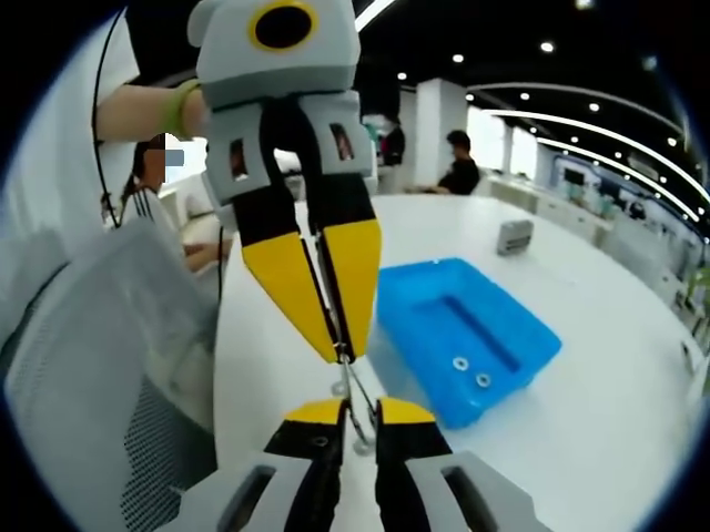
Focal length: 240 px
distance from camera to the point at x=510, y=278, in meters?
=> The depth is 0.338 meters.
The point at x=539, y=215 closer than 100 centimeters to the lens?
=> no
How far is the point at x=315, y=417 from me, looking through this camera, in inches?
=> Close to 3.1 inches.
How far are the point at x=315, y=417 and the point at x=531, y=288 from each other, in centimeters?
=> Around 38.5 centimeters, point to point.
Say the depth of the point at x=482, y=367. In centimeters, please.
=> Looks like 19.1 centimeters.
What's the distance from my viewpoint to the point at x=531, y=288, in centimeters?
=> That's 31.3 centimeters.
